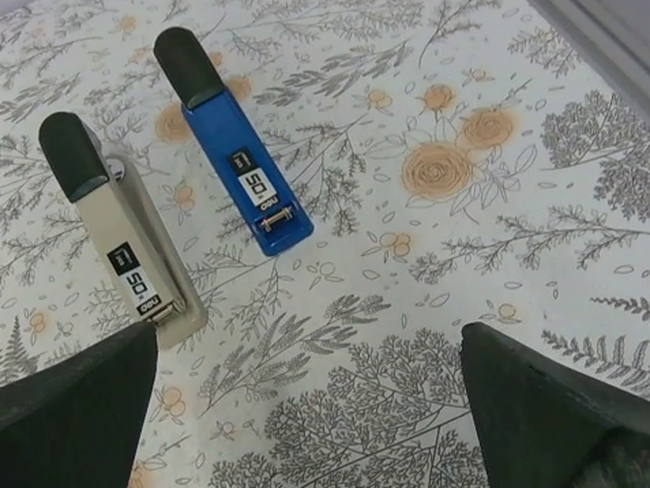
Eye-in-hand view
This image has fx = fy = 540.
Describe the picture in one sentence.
A blue stapler and a beige stapler, both with dark ends, lie on a white surface with a floral print, with dark gripper fingers at the lower edges.
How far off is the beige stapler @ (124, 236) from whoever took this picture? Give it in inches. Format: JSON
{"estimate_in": 10.9}
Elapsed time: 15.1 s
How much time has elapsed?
15.1 s
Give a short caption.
Two staplers on a floral surface
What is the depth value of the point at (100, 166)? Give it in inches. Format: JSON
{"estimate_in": 11.5}
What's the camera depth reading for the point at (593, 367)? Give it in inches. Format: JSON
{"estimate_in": 9.4}
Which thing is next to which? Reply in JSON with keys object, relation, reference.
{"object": "blue stapler", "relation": "next to", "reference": "beige stapler"}
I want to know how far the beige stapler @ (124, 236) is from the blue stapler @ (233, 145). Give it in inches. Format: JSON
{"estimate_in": 3.0}
